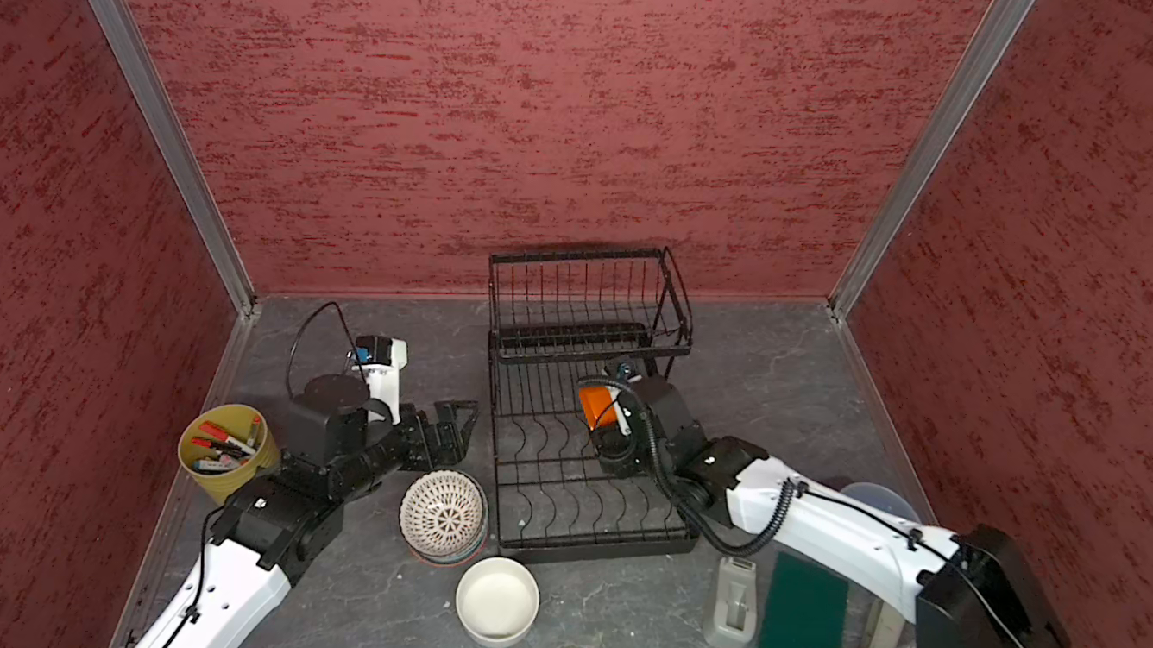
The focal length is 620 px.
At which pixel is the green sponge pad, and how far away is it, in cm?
(803, 619), 85.2 cm
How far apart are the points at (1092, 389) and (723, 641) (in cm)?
53.0
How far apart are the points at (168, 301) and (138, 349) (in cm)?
11.6
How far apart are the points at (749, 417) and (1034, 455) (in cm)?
37.8
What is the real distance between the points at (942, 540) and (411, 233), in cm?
93.1
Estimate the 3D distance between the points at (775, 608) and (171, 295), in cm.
103.8
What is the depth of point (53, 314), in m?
0.76
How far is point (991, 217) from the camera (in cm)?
89.3
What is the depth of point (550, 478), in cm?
99.3
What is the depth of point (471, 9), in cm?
84.6
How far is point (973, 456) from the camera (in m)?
0.92
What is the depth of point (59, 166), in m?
0.77
